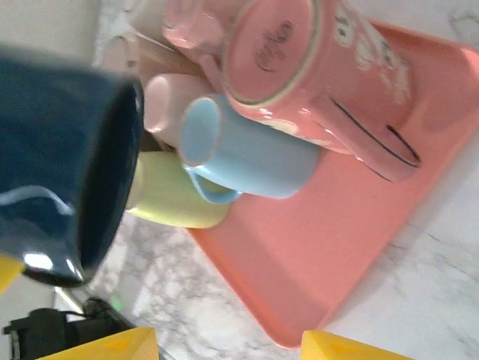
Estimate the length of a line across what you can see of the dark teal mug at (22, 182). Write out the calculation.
True span ≈ 7.4 cm
Edges: (5, 253), (52, 57)
Apparent span = √((52 − 5)² + (253 − 57)²) = 202 px
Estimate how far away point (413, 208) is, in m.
0.241
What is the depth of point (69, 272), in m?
0.130
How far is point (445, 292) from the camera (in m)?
0.227
